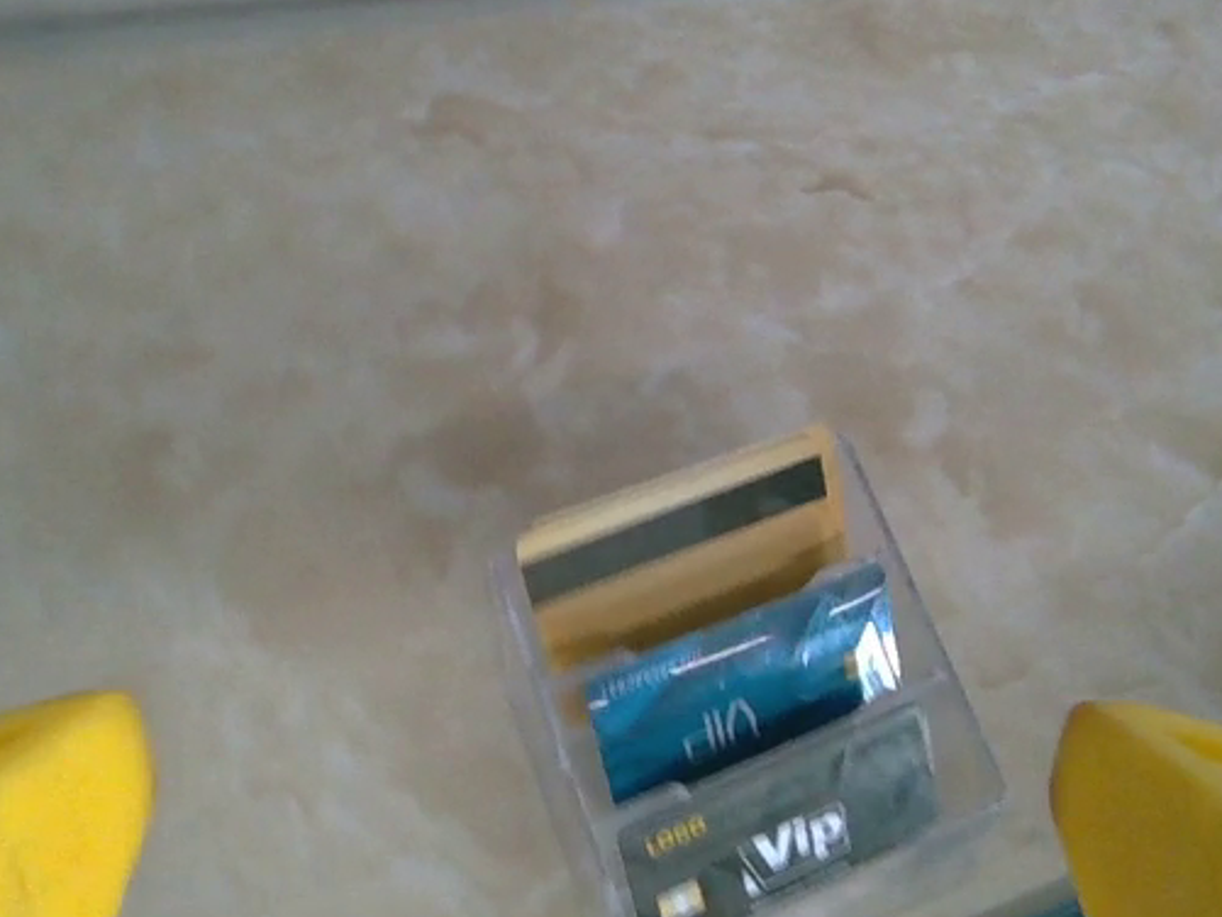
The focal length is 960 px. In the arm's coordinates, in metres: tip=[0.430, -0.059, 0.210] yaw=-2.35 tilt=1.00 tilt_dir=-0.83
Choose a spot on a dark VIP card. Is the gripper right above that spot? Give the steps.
Dark VIP card: pixel (781, 847)
Going straight down, the gripper lands at: (533, 890)
Error right in the image: about 0.060 m
Error up in the image: about 0.009 m
Image right, in the arm's axes = (cos(yaw), sin(yaw)) = (cos(-2.35), sin(-2.35)) = (-0.703, -0.711)
Image up, in the arm's axes = (-sin(yaw), cos(yaw)) = (0.711, -0.703)
Move = error right * image right + error up * image up = 0.060 * (-0.703, -0.711) + 0.009 * (0.711, -0.703) = (-0.036, -0.049) m
New position = tip + move = (0.430, -0.059) + (-0.036, -0.049) = (0.394, -0.108) m
Length of the move = sqrt((-0.036)^2 + (-0.049)^2) = 0.061 m
Lined up (within 0.02 m)? 0.061 >= 0.02, so no
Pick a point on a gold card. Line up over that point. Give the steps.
Gold card: pixel (684, 535)
Going straight down, the gripper lands at: (533, 890)
Error right in the image: about 0.033 m
Error up in the image: about 0.079 m
Image right, in the arm's axes = (cos(yaw), sin(yaw)) = (cos(-2.35), sin(-2.35)) = (-0.703, -0.711)
Image up, in the arm's axes = (-sin(yaw), cos(yaw)) = (0.711, -0.703)
Move = error right * image right + error up * image up = 0.033 * (-0.703, -0.711) + 0.079 * (0.711, -0.703) = (0.033, -0.079) m
New position = tip + move = (0.430, -0.059) + (0.033, -0.079) = (0.463, -0.138) m
Length of the move = sqrt(0.033^2 + (-0.079)^2) = 0.086 m
Lined up to begin with (within 0.02 m)? 0.086 >= 0.02, so no
